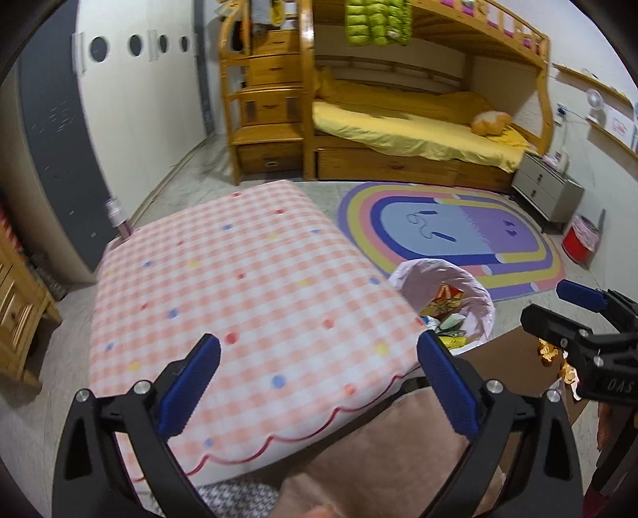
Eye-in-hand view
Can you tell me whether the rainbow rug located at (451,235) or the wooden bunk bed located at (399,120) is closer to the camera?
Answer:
The rainbow rug
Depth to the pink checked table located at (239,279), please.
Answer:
32.8cm
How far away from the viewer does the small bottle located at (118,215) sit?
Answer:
36.3cm
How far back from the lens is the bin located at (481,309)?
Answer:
49.0cm
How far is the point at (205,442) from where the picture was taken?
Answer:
18.0cm
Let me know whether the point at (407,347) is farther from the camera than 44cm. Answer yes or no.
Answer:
No
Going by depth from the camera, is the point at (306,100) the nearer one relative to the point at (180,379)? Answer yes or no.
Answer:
No
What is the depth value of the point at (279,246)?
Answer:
37.6cm
